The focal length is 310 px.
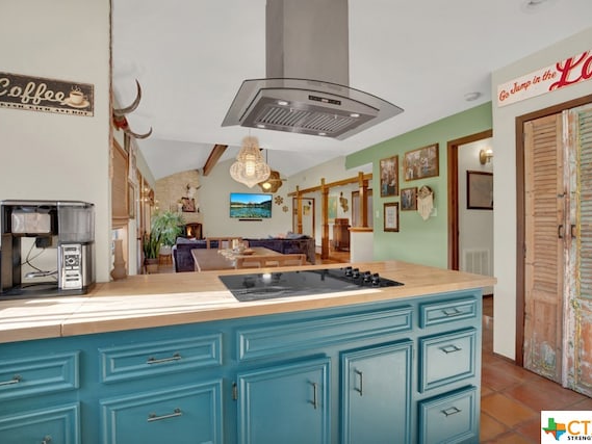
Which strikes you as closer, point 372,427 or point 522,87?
point 372,427

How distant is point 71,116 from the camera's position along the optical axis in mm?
1467

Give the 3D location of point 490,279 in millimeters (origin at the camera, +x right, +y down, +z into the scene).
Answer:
(1003, 294, 1571)

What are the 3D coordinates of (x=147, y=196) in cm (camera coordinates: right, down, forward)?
(-320, -56, 682)

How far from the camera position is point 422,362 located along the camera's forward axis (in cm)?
142

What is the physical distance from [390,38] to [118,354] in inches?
97.2

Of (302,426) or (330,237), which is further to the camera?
(330,237)

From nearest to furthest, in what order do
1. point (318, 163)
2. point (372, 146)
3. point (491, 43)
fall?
point (491, 43), point (372, 146), point (318, 163)

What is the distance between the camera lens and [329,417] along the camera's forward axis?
1264 millimetres

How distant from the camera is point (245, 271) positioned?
1813mm

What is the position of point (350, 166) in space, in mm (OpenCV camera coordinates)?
(1111, -1126, 6322)

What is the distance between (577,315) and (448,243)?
6.01 feet

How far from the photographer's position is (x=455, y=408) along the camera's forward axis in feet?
4.93

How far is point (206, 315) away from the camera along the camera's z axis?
107cm

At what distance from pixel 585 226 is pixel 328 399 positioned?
2083 mm

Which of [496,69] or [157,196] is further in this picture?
[157,196]

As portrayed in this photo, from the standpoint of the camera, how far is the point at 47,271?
1.40 metres

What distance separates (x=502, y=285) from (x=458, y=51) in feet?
6.41

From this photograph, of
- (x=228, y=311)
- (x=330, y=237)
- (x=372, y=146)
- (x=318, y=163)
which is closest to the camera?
(x=228, y=311)

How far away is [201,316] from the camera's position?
106 cm

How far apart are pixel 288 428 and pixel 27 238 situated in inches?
54.3

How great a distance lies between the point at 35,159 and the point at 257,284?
3.73 feet

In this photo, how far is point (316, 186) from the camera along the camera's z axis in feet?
29.1
